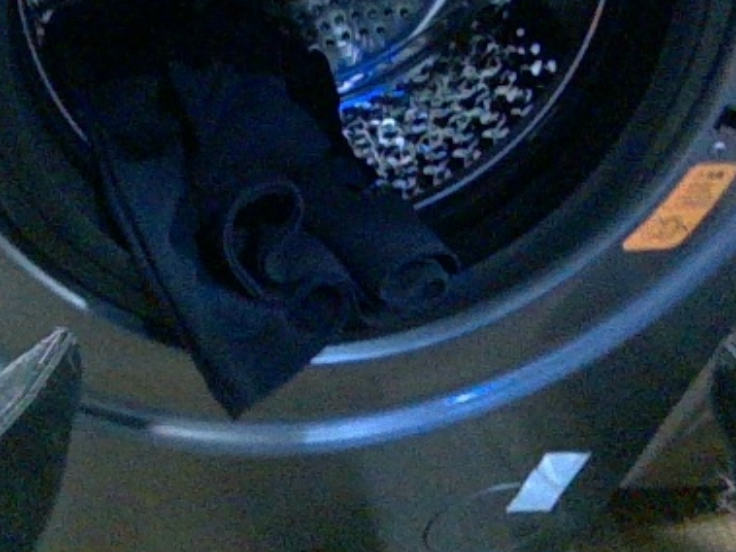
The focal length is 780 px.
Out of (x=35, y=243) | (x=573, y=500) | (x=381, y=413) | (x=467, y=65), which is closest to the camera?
(x=35, y=243)

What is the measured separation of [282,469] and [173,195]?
0.685 feet

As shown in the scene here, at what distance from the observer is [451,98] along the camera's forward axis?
790mm

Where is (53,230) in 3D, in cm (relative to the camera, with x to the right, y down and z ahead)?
(-16.0, -2.3, 38.3)

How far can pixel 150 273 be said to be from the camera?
399mm

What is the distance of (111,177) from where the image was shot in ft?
1.359

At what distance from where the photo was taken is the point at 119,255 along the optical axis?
0.404 metres

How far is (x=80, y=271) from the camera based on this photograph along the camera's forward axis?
0.402 meters

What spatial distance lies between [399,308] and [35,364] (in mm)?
364

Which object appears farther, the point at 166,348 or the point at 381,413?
the point at 381,413

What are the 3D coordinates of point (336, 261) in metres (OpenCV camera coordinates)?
(-0.019, -0.009, 0.449)

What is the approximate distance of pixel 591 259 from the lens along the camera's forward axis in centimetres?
47.3

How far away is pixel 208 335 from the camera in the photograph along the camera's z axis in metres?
0.401

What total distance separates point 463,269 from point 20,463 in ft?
1.339

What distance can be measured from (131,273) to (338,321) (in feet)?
0.383

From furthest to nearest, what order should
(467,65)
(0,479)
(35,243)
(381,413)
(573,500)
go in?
(467,65)
(573,500)
(381,413)
(35,243)
(0,479)

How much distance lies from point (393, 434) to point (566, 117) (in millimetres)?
233

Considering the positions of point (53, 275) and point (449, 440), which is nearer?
point (53, 275)

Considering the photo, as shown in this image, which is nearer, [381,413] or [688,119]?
[688,119]

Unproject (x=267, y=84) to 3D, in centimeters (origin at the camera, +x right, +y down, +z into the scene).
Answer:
(-7.6, -14.3, 56.7)

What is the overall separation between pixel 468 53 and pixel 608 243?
404 millimetres

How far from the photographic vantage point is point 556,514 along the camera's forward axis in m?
0.665

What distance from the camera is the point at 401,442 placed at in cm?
54.3
